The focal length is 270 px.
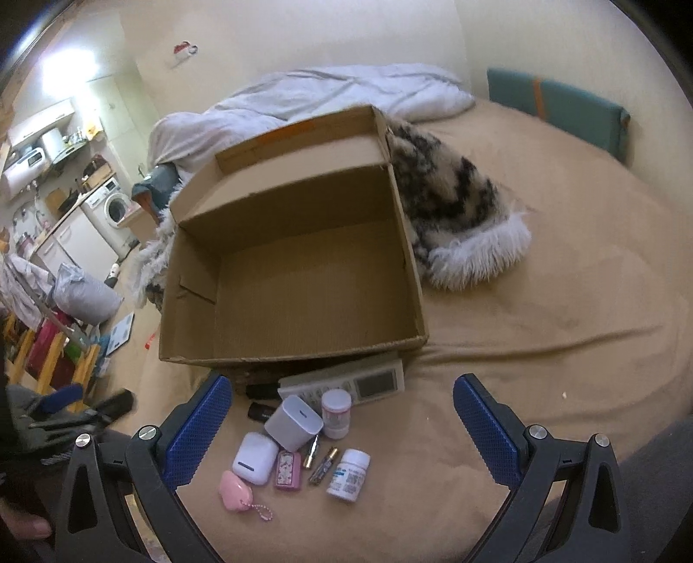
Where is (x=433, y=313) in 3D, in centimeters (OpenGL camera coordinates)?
(10.4, -1.6, -30.2)

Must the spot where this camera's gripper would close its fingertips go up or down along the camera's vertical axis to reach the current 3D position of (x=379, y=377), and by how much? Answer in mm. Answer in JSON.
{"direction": "down", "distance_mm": 36}

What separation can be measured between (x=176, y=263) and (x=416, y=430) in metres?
0.336

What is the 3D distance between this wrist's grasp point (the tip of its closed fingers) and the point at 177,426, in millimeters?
83

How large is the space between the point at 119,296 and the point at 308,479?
2.171 meters

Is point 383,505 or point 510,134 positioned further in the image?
point 510,134

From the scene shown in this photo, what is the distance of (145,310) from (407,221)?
163.4 centimetres

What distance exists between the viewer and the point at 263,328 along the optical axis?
13.19 inches

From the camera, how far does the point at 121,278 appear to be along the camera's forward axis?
1.800 metres

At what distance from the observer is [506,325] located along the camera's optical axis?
0.865 ft

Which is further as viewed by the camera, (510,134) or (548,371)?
(510,134)

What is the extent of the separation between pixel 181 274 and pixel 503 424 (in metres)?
0.356

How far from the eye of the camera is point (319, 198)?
0.293 meters

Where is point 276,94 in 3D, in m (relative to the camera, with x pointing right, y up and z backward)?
(-0.338, 1.027, -1.006)

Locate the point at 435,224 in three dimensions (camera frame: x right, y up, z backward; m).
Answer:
(0.125, 0.105, -0.344)

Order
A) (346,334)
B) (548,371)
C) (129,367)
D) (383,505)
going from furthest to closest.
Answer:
(129,367) > (346,334) > (548,371) > (383,505)

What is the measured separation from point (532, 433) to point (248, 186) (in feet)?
1.152

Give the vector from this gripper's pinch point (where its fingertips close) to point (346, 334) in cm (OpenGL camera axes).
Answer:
(0.1, -0.3, -17.8)

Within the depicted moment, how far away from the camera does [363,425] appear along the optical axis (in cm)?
24.0

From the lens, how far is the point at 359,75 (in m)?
1.093

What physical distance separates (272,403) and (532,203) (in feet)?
1.752

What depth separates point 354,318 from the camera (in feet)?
1.023

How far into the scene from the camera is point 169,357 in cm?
24.7

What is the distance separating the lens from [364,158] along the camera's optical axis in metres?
0.270

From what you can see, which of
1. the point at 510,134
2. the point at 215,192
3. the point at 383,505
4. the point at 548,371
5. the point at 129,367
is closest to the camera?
the point at 383,505

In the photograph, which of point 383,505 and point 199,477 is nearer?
point 383,505

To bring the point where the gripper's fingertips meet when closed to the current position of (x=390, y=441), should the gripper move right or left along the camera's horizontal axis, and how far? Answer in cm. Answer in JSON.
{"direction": "right", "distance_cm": 4.2}
